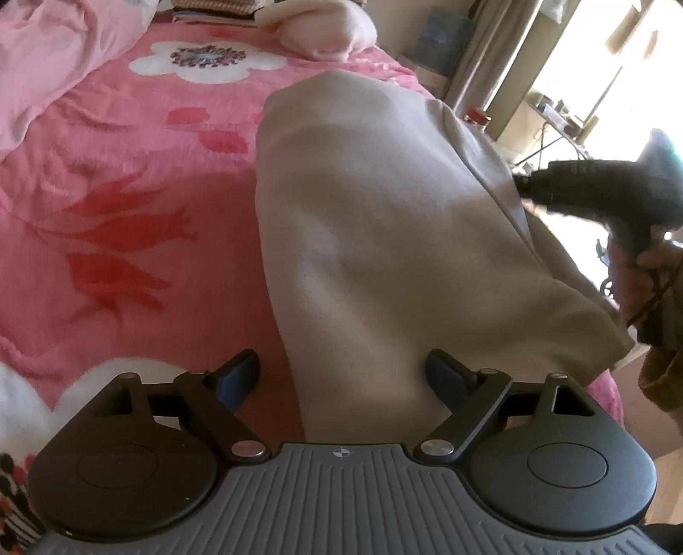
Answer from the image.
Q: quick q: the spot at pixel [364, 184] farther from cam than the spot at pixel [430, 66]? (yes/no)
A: No
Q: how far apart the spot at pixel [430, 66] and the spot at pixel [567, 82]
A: About 94.2cm
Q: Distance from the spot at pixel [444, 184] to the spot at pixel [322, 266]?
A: About 9.7cm
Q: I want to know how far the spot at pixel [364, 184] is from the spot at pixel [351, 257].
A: About 4.1cm
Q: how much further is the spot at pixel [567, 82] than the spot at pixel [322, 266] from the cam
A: About 119.6cm
